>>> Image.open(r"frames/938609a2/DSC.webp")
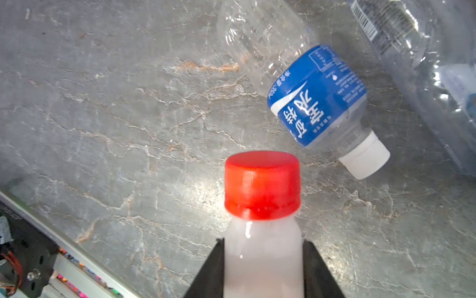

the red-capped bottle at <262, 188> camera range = 7.4 cm
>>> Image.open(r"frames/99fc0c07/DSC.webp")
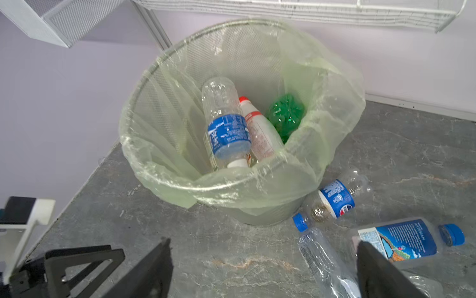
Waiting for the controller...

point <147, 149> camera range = 26.0 cm
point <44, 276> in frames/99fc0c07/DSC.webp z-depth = 30.2 cm
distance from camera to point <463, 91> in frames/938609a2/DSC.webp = 11.4 cm
